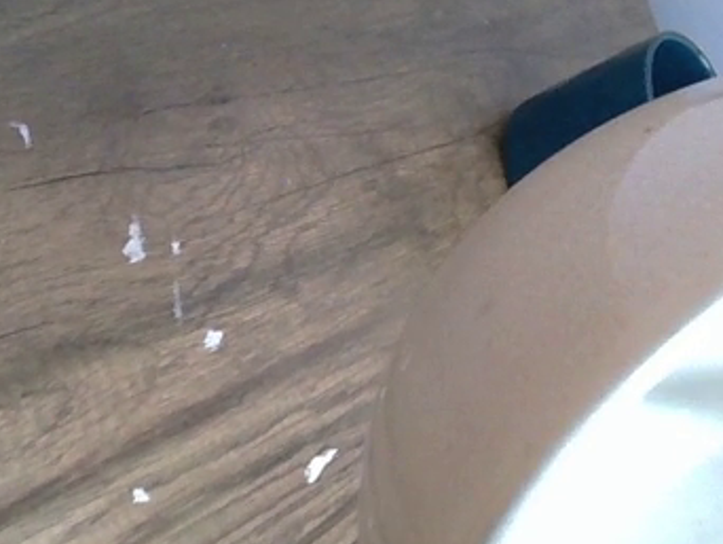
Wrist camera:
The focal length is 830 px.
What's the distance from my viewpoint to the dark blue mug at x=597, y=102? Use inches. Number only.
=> 16.7
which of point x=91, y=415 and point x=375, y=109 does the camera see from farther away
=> point x=375, y=109
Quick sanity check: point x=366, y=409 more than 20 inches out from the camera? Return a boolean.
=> false
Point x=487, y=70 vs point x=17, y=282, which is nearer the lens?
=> point x=17, y=282
